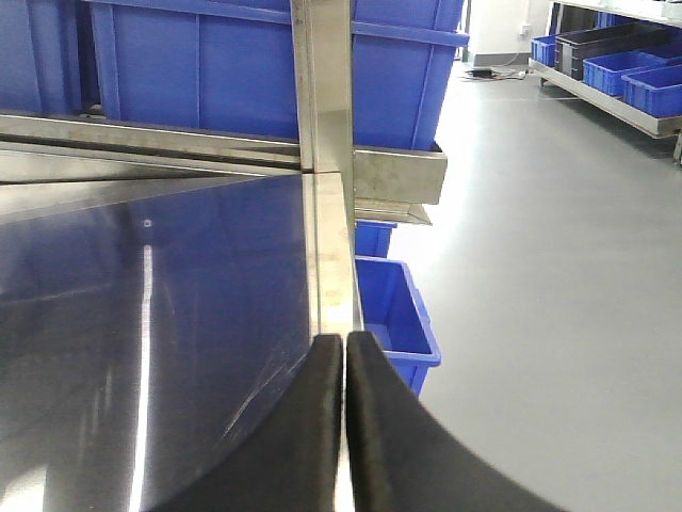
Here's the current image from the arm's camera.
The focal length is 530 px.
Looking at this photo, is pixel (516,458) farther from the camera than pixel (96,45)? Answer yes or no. yes
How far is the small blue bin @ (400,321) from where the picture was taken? Looks like 1.19 meters.
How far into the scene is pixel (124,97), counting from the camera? Somewhere near 0.69 meters.
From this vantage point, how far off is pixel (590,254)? The camera is 2.01 meters from pixel (590,254).
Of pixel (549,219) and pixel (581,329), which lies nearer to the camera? The nearer one is pixel (581,329).
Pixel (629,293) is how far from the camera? I'd estimate 1.77 meters.
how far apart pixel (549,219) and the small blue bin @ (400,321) It's about 1.35 meters.
